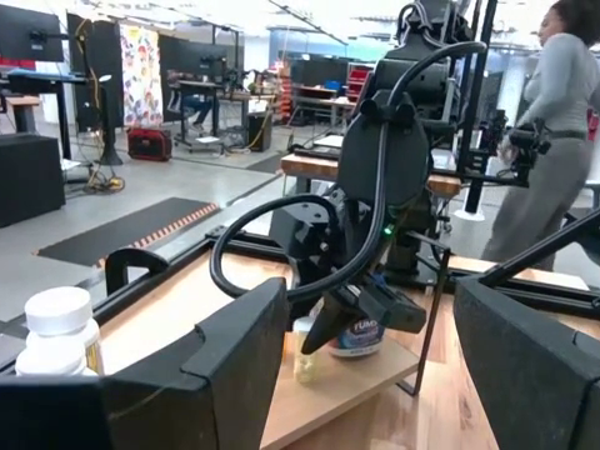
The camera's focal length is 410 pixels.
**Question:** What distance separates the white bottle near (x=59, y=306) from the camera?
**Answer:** 32 centimetres

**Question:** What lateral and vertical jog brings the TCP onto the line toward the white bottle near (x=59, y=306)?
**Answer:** 23 centimetres left; 11 centimetres down

